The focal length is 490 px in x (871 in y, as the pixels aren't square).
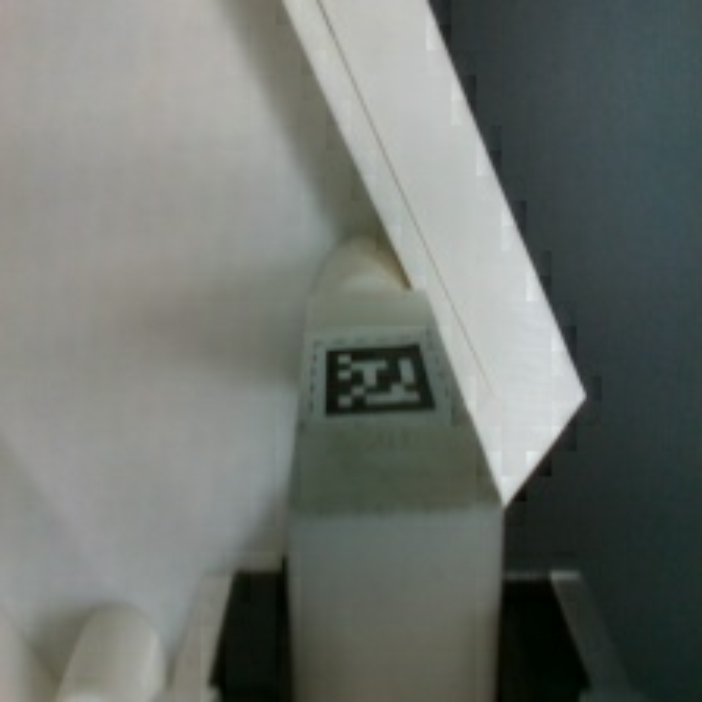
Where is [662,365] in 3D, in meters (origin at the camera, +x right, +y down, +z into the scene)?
(0.108, 0.004, 0.175)

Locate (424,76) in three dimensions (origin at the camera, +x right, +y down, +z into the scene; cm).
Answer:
(1.7, -3.8, 12.3)

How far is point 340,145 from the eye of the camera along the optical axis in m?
0.15

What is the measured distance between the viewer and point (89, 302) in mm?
155

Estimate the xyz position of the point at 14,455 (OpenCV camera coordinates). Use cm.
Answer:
(-11.3, 2.1, 16.3)

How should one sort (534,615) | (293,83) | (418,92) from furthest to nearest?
1. (293,83)
2. (418,92)
3. (534,615)

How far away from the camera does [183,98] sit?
0.14 metres

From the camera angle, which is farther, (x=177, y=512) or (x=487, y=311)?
(x=177, y=512)

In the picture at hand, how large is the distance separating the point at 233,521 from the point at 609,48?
150 mm

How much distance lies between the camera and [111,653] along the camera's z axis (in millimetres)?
163

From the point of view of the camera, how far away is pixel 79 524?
6.68 inches

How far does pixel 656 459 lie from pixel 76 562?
0.21 m

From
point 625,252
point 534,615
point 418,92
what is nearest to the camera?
point 534,615

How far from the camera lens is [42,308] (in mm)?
154

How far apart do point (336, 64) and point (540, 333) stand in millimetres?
70

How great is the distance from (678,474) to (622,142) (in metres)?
0.08

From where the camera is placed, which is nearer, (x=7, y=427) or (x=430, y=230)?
(x=430, y=230)

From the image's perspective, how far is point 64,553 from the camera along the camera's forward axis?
6.75 inches

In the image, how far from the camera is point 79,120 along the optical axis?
144 millimetres

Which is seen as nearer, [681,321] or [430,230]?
[430,230]

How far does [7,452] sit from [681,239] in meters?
0.23

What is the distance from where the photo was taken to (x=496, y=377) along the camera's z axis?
141 mm

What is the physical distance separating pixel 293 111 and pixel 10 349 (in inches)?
3.90
